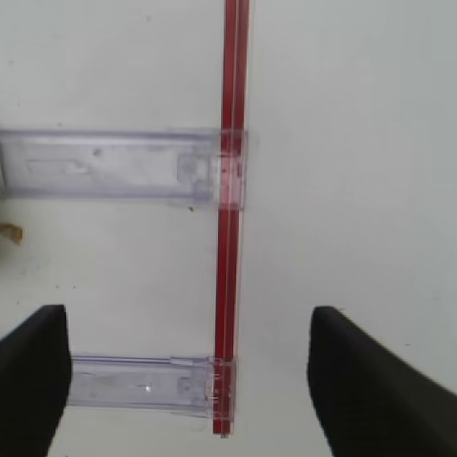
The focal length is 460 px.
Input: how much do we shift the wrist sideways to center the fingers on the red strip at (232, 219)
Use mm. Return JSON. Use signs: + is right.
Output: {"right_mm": 22}
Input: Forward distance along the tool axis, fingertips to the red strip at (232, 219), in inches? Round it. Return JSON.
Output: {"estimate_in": 4}
